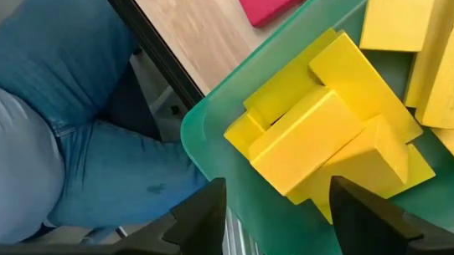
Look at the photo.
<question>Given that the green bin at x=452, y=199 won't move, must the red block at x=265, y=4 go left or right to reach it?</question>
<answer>Right.</answer>
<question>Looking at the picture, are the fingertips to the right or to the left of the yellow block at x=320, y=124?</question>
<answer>Left.</answer>
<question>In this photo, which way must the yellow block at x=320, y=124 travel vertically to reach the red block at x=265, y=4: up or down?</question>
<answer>Up.</answer>
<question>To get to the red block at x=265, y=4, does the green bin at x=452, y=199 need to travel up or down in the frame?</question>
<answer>Up.</answer>
